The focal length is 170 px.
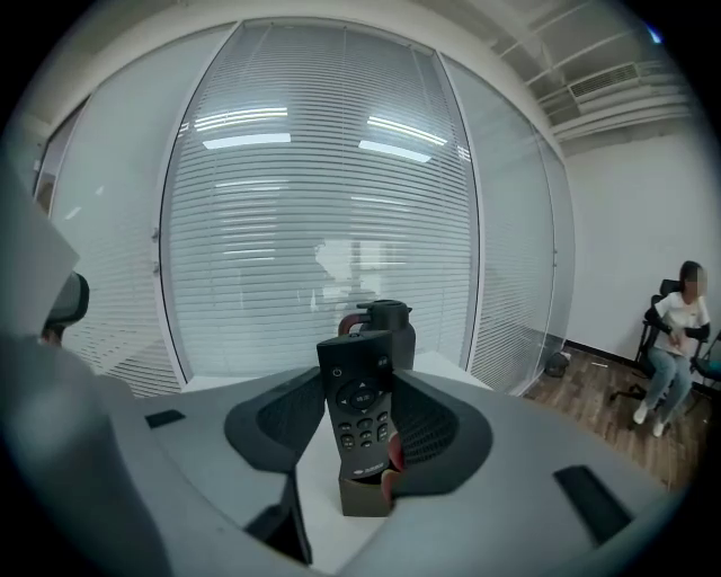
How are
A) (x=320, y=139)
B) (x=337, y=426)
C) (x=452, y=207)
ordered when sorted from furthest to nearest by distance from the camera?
(x=452, y=207), (x=320, y=139), (x=337, y=426)

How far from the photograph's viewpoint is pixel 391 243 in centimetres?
49.6

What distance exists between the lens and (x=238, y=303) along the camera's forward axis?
1.310ft

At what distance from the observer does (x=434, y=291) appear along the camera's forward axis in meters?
0.56

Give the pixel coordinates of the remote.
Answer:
[358, 398]

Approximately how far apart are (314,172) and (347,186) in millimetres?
99

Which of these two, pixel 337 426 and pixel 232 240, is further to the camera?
pixel 232 240

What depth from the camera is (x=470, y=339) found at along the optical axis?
2.008 ft

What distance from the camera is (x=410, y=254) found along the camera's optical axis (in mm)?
517

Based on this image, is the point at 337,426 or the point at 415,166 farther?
the point at 415,166

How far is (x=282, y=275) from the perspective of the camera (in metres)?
0.43

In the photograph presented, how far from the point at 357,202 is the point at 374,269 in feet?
0.66

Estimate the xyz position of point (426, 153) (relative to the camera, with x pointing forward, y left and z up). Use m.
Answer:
(0.492, -0.233, 0.466)

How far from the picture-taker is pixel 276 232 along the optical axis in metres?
0.41

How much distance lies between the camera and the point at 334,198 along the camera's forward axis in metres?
0.44

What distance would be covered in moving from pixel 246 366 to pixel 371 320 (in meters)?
0.40

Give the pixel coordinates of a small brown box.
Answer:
(366, 493)

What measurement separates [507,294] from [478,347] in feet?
0.97

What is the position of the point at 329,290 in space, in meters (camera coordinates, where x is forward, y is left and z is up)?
(0.464, 0.086, -0.013)
